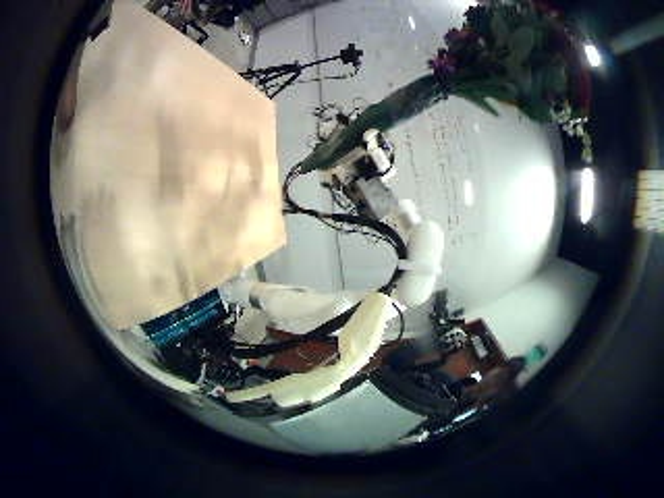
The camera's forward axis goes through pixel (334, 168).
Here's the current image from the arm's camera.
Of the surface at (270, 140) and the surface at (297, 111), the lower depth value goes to the surface at (270, 140).
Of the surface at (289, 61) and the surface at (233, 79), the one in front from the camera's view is the surface at (233, 79).
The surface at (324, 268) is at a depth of 116.2 centimetres.
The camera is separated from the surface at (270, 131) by 78.8 centimetres.
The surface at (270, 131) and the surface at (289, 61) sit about 110.9 centimetres from each other.
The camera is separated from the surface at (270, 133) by 78.5 centimetres.
